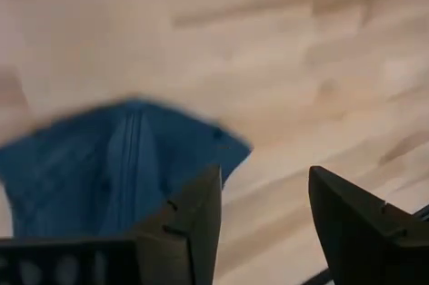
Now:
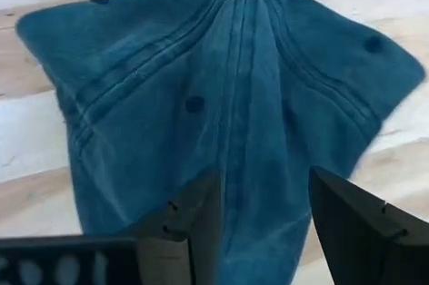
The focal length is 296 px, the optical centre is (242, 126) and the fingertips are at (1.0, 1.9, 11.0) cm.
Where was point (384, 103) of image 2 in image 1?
[224, 170]
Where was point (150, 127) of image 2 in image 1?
[74, 209]
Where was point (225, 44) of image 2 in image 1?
[120, 147]
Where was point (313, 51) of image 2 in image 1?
[181, 144]
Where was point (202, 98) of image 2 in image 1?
[109, 182]
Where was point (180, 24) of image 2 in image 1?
[90, 137]
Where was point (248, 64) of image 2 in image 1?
[135, 159]
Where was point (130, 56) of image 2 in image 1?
[58, 165]
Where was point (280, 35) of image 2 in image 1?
[157, 138]
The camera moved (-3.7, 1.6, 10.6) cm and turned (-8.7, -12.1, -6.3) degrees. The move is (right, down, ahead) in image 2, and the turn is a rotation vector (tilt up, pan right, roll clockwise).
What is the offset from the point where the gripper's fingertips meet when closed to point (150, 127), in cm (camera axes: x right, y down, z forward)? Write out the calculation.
Same point in image 1: (74, 209)
Lens distortion: small
With the camera's turn undone = (74, 209) rotated by (8.7, 12.1, 6.3) degrees = (147, 144)
Disparity in y = 144 - 127 = 17 px
Pixels from centre = 144 - 126 = 18 px
Depth = (focal length * move down - pixels from centre * move ahead) / disparity = (296 * 1.6 - 18 * 10.6) / 17 = (473.6 - 190.8) / 17 = 282.8 / 17 = 16.6 cm
Right of the camera = (x - centre x) * depth / focal length = (150 - 242) * 16.6 / 296 = -5.2 cm
Down from the camera = (y - centre y) * depth / focal length = (127 - 126) * 16.6 / 296 = 0.1 cm
Offset = (right, down, depth) - fingertips = (-5.2, 0.1, 16.6) - (1.0, 1.9, 11.0) = (-6.2, -1.8, 5.6) cm
Would closing now pinch that exact spot? no
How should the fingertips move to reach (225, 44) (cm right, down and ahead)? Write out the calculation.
Same point in image 1: (120, 147)
Lens distortion: small
With the camera's turn undone = (120, 147) rotated by (8.7, 12.1, 6.3) degrees = (189, 93)
Disparity in y = 93 - 44 = 49 px
Pixels from centre = 93 - 126 = -33 px
Depth = (focal length * move down - pixels from centre * move ahead) / disparity = (296 * 1.6 - (-33) * 10.6) / 49 = (473.6 - (-349.8)) / 49 = 823.4 / 49 = 16.8 cm
Right of the camera = (x - centre x) * depth / focal length = (225 - 242) * 16.8 / 296 = -1.0 cm
Down from the camera = (y - centre y) * depth / focal length = (44 - 126) * 16.8 / 296 = -4.7 cm
Offset = (right, down, depth) - fingertips = (-1.0, -4.7, 16.8) - (1.0, 1.9, 11.0) = (-2.0, -6.6, 5.8) cm
Would closing now pinch that exact spot? no
